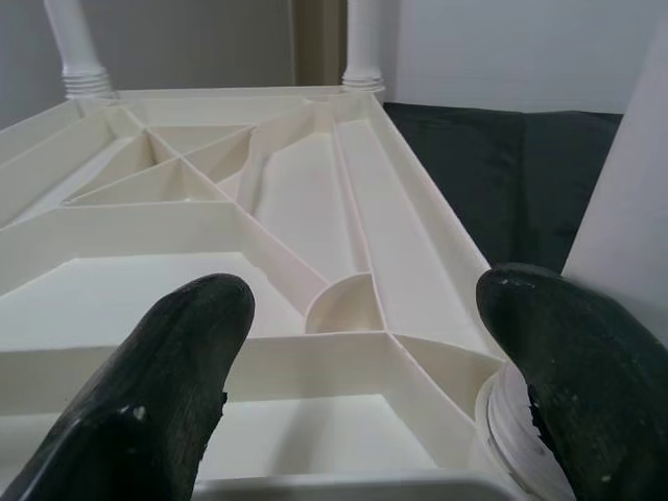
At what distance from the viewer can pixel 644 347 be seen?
0.062 meters

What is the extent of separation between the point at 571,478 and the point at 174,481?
6.4 centimetres

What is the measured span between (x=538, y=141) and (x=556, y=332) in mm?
368

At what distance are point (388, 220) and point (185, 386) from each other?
0.175 meters

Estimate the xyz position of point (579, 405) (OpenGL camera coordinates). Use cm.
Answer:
(3.9, -2.6, -6.7)

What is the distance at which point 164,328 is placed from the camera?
69 millimetres

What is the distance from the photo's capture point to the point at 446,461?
0.120 m

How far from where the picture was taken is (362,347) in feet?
0.447

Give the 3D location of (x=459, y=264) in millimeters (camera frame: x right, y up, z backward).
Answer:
(52, -8, -178)

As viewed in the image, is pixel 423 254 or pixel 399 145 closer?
pixel 423 254

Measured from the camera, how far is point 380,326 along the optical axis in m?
0.153

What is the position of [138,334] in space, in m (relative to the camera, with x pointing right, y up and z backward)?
(-0.032, -0.014, -0.068)

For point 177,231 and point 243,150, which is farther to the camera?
point 243,150

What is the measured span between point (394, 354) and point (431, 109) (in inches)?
16.52

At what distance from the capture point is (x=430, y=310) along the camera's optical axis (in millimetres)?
168

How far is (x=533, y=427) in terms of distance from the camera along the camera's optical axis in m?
0.089

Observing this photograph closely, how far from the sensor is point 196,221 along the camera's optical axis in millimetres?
227

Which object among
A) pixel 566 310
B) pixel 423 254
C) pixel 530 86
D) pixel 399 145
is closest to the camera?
pixel 566 310

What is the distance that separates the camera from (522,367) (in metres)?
0.085

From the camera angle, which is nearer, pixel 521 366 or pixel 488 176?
pixel 521 366

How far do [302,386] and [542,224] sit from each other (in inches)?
7.18

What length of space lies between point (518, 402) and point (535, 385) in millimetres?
17

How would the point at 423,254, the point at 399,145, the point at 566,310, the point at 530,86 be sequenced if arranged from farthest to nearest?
the point at 530,86, the point at 399,145, the point at 423,254, the point at 566,310
